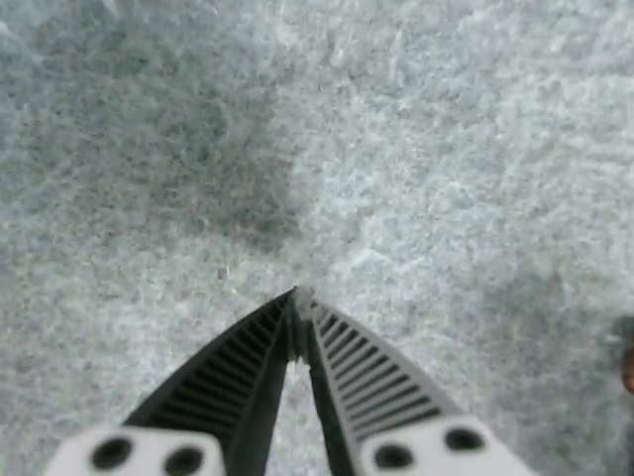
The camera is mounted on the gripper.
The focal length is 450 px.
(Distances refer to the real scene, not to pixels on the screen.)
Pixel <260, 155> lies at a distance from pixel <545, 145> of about 8.8 cm.
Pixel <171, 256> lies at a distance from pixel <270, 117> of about 5.5 cm.
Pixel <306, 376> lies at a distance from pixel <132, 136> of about 9.6 cm.
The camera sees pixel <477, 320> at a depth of 14.6 cm.
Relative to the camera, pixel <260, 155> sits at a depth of 14.1 cm.
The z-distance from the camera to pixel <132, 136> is 14.2 cm.
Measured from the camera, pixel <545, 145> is 13.8 cm away.
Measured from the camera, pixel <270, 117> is 13.9 cm away.
